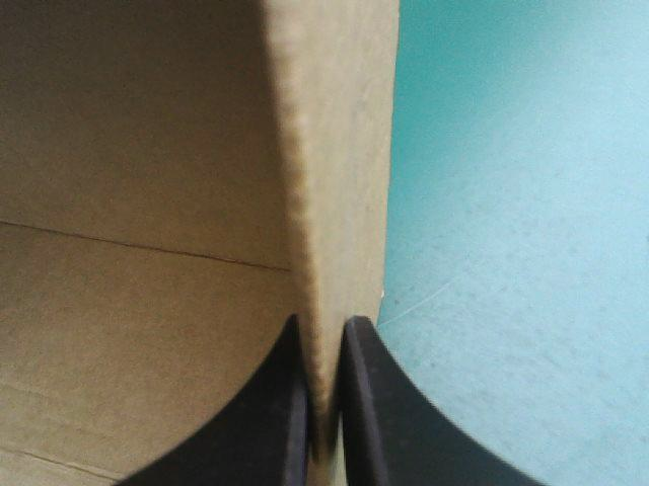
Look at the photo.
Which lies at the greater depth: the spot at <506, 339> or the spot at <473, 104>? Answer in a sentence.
It's the spot at <473, 104>.
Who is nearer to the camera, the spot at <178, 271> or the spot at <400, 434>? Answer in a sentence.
The spot at <400, 434> sits closer.
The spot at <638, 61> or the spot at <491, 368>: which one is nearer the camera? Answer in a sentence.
That's the spot at <491, 368>.
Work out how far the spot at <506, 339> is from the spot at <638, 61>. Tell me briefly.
7.2 inches
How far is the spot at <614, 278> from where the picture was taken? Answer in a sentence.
Its depth is about 9.0 inches.
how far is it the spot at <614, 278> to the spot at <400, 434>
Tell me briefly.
Straight line: 7.8 inches.
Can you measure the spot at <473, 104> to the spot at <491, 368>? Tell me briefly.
Close to 5.7 inches.
